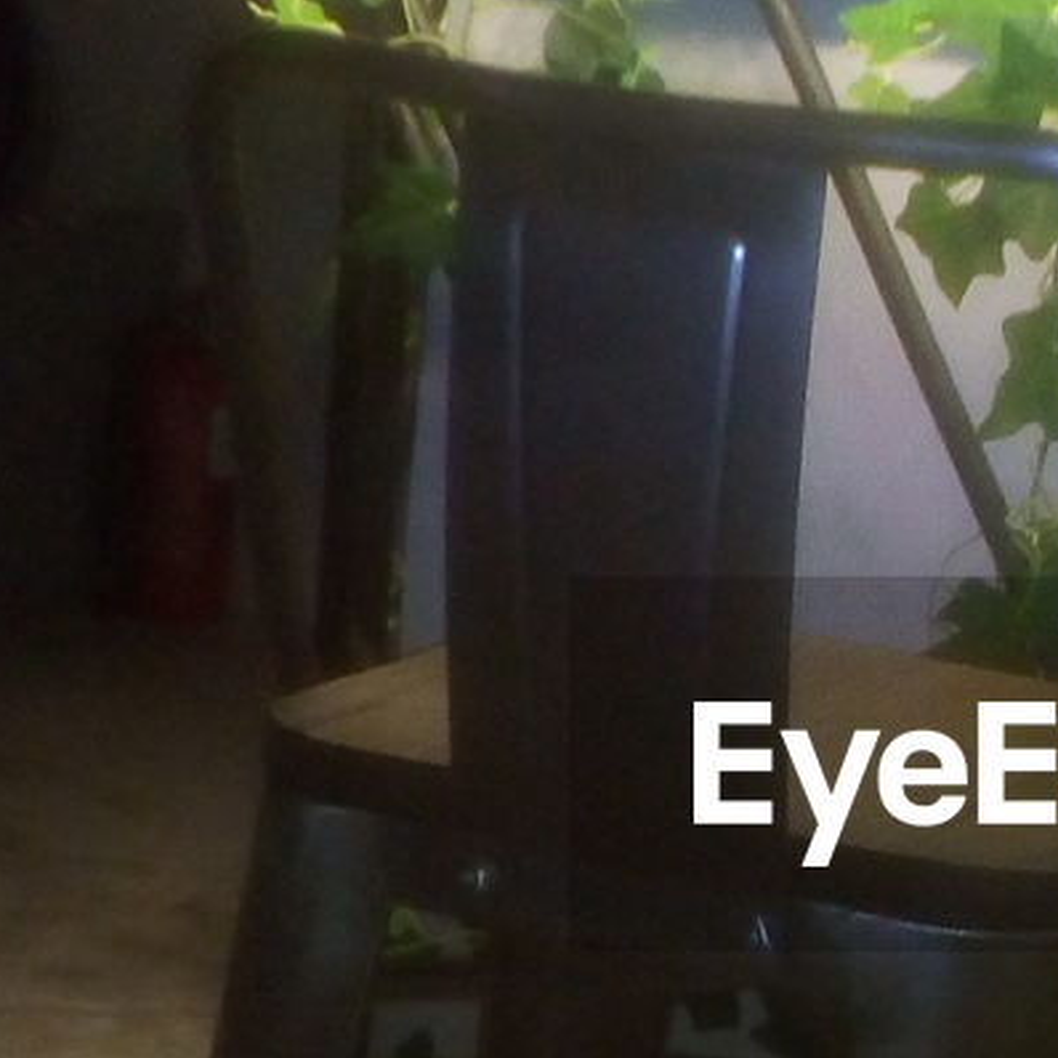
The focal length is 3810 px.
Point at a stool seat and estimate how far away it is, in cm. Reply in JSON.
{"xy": [875, 851], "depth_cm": 137.7}
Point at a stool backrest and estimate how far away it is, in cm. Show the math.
Position in the image: (671, 426)
Edges: (657, 94), (684, 891)
Size in pixels = sqrt((684 - 657)^2 + (891 - 94)^2) = 797 px
Real size ≈ 27.6 cm
Distance = focal length * real size / size in pixels = 3810 * 27.6 / 797 = 131.9 cm
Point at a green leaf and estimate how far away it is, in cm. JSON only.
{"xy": [968, 1], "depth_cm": 169.2}
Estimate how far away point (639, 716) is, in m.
1.349
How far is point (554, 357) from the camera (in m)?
1.321
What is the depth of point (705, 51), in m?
1.969
